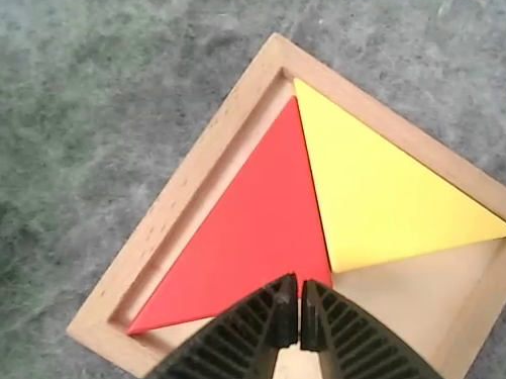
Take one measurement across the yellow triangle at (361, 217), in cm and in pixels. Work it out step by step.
Physical size ≈ 4.7 cm
Endpoints: (330, 264), (406, 154)
Size in the image = √((406 − 330)² + (264 − 154)²) = 134 px
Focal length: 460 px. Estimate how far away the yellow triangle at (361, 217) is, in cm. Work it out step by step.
Distance = focal length × physical size ÷ size in the image = 460 × 4.7 ÷ 134 = 16.1 cm
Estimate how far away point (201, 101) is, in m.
0.165
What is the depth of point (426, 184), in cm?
16.2
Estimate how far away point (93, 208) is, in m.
0.158
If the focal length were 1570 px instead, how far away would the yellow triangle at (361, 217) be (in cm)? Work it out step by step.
Distance = focal length × physical size ÷ size in the image = 1570 × 4.7 ÷ 134 = 55.1 cm
